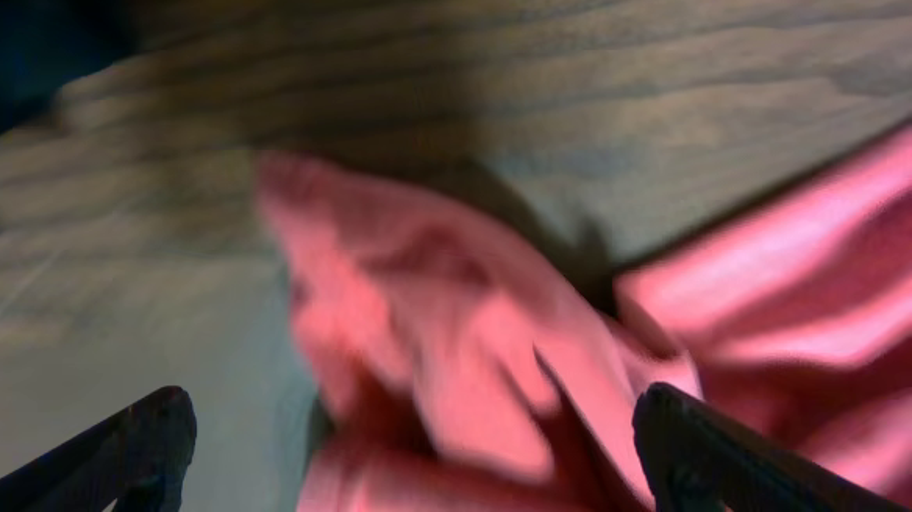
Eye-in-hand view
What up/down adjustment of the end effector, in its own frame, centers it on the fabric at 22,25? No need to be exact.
64 millimeters up
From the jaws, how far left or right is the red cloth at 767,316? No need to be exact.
111 millimeters to the right
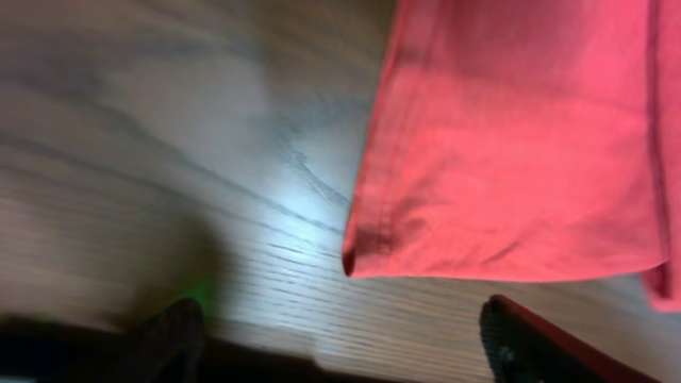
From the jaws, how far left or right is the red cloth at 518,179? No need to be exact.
95 millimeters to the right
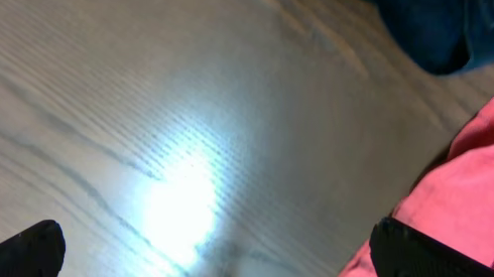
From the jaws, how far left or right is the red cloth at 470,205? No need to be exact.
217 millimeters to the right
